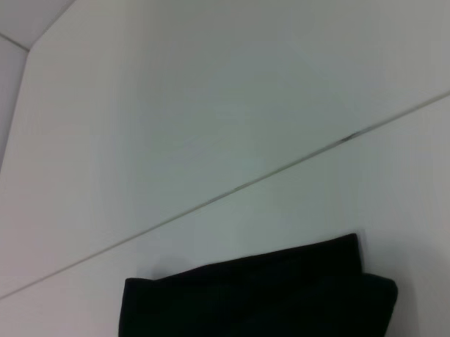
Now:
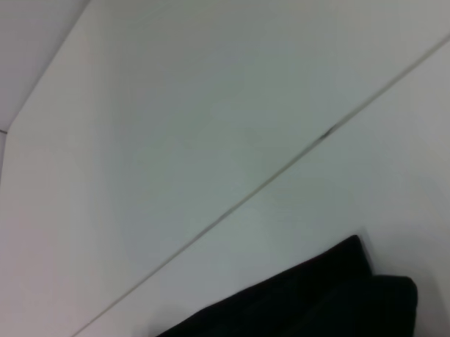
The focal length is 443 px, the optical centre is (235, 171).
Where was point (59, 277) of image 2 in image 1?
[71, 205]
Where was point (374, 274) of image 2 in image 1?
[363, 271]
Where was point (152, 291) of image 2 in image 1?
[160, 238]
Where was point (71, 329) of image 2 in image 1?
[77, 254]
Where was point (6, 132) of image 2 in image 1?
[28, 50]
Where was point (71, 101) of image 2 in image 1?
[101, 37]
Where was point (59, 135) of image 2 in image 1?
[84, 68]
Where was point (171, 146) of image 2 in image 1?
[198, 110]
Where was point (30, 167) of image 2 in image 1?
[50, 93]
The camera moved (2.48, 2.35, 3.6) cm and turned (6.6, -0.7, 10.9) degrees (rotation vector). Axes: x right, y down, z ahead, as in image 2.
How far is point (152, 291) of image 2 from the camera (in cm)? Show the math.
In image 1: (160, 238)
Lens distortion: small
Without the rotation = (160, 238) rotated by (-6.6, 0.7, -10.9) degrees = (183, 304)
Parallax in x = 183 − 152 = 31 px
Pixels from centre = 183 − 235 = -52 px
Depth = (focal length × move right − pixels from centre × move ahead) / parallax = (443 × 2.48 − (-52) × 3.6) / 31 = (1098.64 − (-187.2)) / 31 = 1285.84 / 31 = 41.5 cm
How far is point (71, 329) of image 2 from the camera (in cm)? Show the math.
In image 1: (77, 254)
Lens distortion: small
Without the rotation = (77, 254) rotated by (-6.6, 0.7, -10.9) degrees = (102, 337)
Parallax in x = 102 − 71 = 31 px
Pixels from centre = 102 − 235 = -133 px
Depth = (focal length × move right − pixels from centre × move ahead) / parallax = (443 × 2.48 − (-133) × 3.6) / 31 = (1098.64 − (-478.8)) / 31 = 1577.44 / 31 = 50.9 cm
